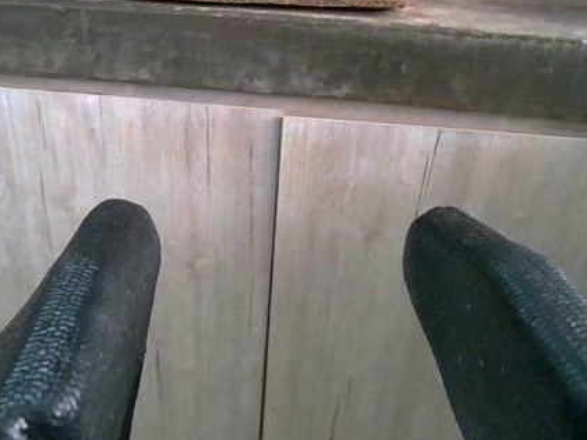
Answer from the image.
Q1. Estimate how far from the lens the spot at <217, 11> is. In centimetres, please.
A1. Around 50.2 cm.

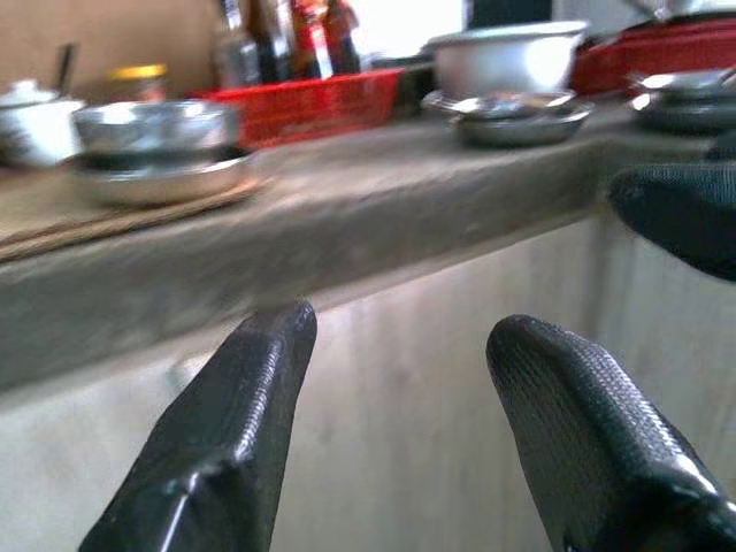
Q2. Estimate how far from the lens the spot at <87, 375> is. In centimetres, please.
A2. Around 32.4 cm.

